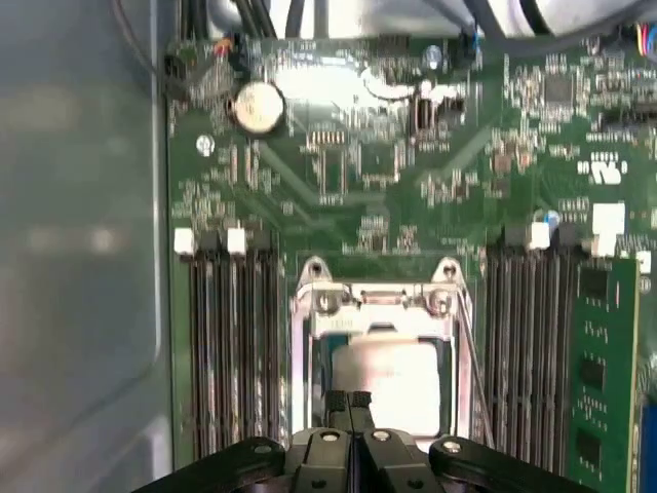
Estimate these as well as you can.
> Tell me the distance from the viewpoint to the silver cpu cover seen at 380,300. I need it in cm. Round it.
17 cm.
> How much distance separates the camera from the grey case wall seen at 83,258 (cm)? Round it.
12 cm.
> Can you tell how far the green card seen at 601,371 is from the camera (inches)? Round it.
6 in.
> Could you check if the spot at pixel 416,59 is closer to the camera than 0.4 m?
Yep.
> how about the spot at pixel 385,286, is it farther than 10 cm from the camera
Yep.
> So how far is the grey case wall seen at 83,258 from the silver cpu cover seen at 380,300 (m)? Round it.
0.11 m.
